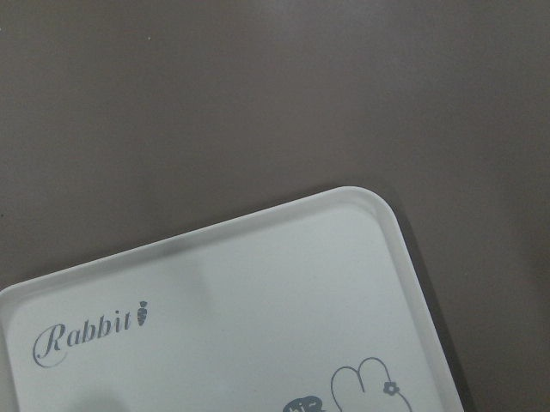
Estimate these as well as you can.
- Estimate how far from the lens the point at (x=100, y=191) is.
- 303 mm.
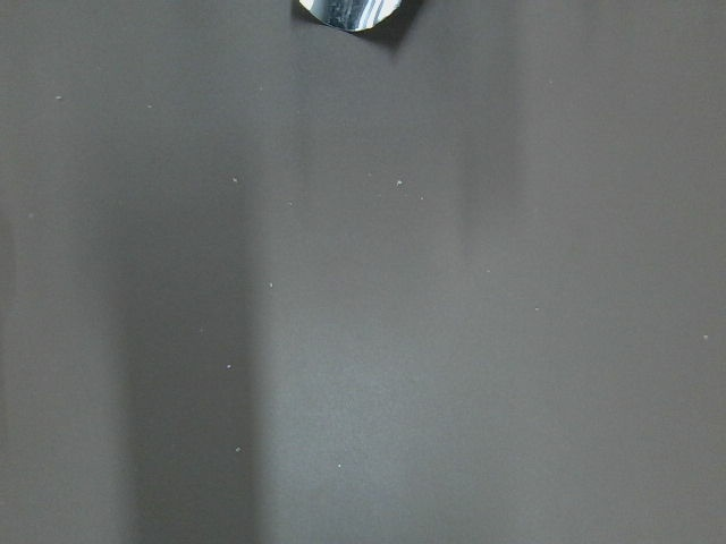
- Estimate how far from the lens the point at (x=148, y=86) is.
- 321 mm.
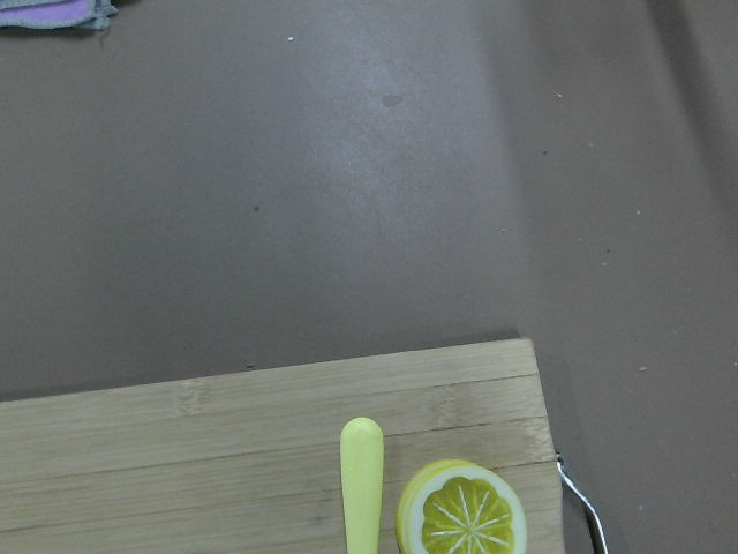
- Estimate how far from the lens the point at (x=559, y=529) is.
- 268 mm.
